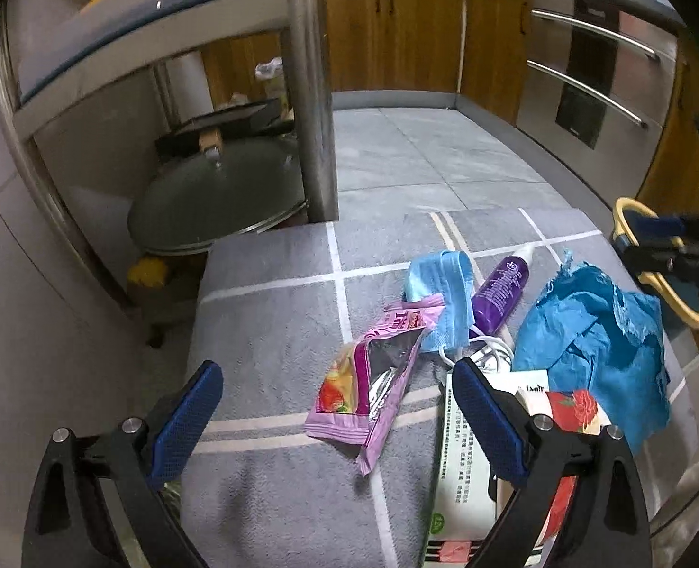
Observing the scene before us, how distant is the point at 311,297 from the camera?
0.240 m

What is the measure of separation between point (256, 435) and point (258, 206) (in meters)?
0.256

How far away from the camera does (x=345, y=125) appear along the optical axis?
3.545 feet

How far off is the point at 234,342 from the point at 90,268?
293 millimetres

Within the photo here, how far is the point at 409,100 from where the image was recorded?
1230mm

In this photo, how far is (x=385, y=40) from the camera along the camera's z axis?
960 mm

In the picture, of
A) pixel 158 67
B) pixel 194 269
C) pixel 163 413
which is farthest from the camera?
pixel 158 67

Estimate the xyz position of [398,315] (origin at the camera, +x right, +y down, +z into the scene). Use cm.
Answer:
(3.5, 2.2, 20.4)

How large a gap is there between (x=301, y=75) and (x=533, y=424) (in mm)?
274

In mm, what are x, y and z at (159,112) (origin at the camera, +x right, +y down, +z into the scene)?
(-510, -471, 566)

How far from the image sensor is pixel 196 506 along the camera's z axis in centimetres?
13.0

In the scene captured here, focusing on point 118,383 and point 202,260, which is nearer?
point 202,260

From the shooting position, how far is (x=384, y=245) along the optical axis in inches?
11.01

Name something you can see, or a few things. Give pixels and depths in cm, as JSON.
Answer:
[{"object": "blue face mask", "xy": [447, 292], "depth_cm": 20.3}, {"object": "purple spray bottle", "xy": [502, 293], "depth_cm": 20.7}, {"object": "torn pink snack wrapper", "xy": [367, 390], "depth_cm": 14.7}, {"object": "grey checked rug", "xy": [267, 333], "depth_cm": 21.9}]

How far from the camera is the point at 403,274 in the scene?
0.842 feet

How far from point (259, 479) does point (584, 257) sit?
39.6cm

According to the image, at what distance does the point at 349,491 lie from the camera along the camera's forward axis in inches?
5.71

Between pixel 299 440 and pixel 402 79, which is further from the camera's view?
pixel 402 79
